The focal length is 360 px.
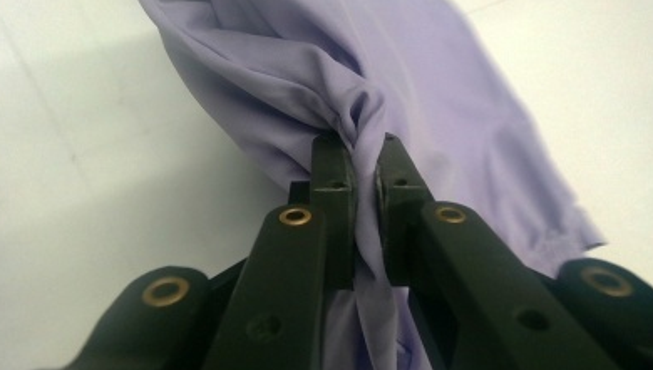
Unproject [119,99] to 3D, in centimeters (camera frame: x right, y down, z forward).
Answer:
(-9.3, -3.8, 16.4)

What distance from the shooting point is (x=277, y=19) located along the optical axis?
124 millimetres

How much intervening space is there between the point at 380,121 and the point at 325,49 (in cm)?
3.6

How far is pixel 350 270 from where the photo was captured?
86 millimetres

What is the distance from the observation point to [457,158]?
21.0cm

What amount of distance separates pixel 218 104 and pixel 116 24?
0.092 metres

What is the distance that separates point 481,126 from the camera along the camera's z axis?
223mm

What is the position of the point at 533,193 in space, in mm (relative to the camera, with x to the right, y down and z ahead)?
(129, 5, 224)

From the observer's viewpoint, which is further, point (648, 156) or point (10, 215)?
point (648, 156)

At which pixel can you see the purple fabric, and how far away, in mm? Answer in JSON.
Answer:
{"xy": [355, 109], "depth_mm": 108}

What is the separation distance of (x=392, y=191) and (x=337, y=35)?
0.062m

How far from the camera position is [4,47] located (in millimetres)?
155

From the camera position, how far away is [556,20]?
28.4cm

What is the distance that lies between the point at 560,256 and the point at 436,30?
16.0 cm

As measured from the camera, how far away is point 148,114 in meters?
0.166

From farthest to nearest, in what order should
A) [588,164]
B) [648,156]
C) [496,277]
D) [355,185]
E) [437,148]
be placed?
[648,156] → [588,164] → [437,148] → [355,185] → [496,277]

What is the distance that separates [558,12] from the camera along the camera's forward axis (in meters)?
0.288

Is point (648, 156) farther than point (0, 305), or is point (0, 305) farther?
point (648, 156)
